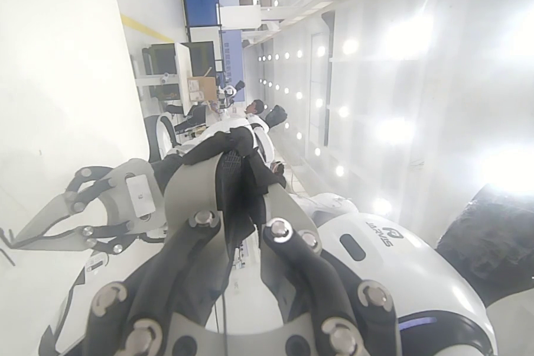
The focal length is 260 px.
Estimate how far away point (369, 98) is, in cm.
522.7
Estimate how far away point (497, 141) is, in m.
3.375
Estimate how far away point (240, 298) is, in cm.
46.5
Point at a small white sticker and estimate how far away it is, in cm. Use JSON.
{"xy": [137, 186], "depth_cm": 25.2}
